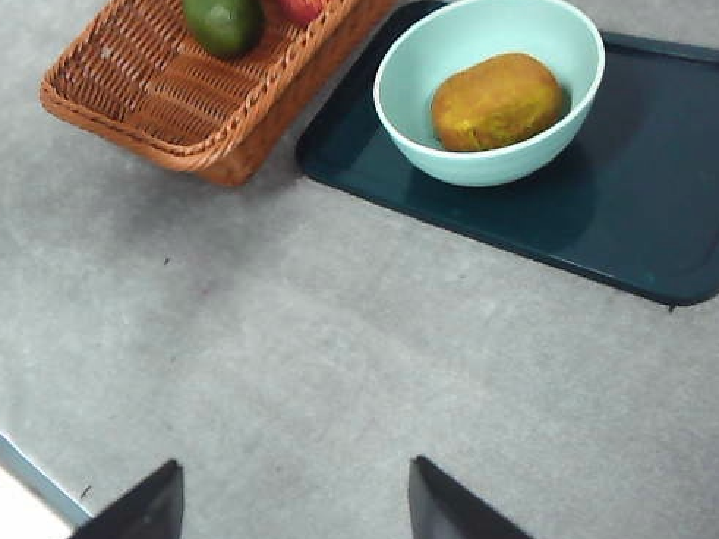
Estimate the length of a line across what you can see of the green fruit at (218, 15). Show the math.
Physical size ≈ 5.7 cm
Opposite edges: (185, 15), (262, 15)
Apparent size = 262 - 185 = 77 px
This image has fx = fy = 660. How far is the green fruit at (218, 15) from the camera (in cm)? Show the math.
Distance from the camera = focal length · physical size / apparent size = 660 · 5.7 / 77 = 48.9 cm
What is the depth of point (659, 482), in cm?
29.2
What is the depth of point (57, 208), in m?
0.512
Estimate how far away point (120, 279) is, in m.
0.456
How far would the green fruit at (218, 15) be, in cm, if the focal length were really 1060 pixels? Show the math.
Distance from the camera = focal length · physical size / apparent size = 1060 · 5.7 / 77 = 78.5 cm
